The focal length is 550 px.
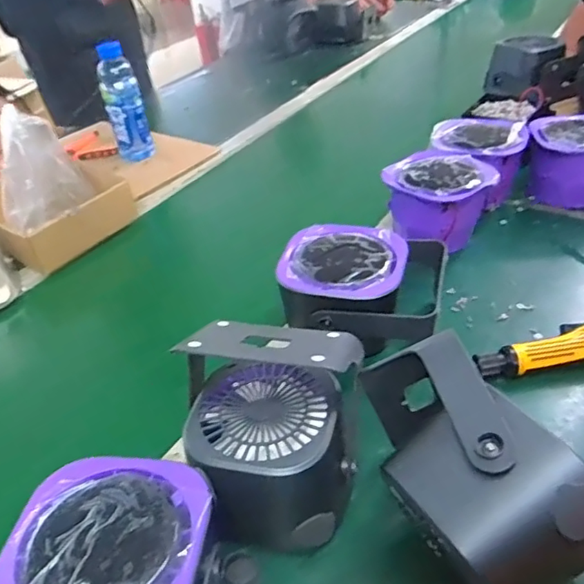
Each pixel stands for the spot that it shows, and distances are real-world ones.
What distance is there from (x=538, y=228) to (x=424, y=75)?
1506mm

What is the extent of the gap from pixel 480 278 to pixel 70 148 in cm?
90.7

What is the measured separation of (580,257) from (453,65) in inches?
63.73

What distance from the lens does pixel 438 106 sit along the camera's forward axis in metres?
2.257

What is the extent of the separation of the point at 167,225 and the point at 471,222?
1510 mm

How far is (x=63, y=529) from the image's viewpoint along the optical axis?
1.238 feet

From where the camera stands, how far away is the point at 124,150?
112.6 cm

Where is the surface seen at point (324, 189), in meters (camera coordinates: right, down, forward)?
(0.139, -0.437, 2.419)

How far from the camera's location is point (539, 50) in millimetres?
1150

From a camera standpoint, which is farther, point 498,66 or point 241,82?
point 241,82

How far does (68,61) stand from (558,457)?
1.549 metres

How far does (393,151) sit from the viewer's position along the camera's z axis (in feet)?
7.782

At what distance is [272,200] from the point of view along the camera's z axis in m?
2.364

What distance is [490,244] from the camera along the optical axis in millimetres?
807

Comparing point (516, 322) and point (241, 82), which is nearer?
point (516, 322)

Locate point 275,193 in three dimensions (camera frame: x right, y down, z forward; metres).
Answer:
(-0.070, -0.407, 2.349)

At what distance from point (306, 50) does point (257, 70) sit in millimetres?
149

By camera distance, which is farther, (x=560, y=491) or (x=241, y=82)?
(x=241, y=82)

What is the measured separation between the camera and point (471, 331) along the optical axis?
66.6cm

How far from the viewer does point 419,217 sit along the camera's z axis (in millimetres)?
791

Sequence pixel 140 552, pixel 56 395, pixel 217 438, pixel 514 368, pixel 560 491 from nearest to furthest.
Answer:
pixel 560 491
pixel 140 552
pixel 217 438
pixel 514 368
pixel 56 395

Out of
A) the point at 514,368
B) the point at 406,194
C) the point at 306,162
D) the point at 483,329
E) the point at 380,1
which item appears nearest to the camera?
the point at 514,368

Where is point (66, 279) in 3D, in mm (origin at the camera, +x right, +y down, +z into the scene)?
(-474, -24, 1161)
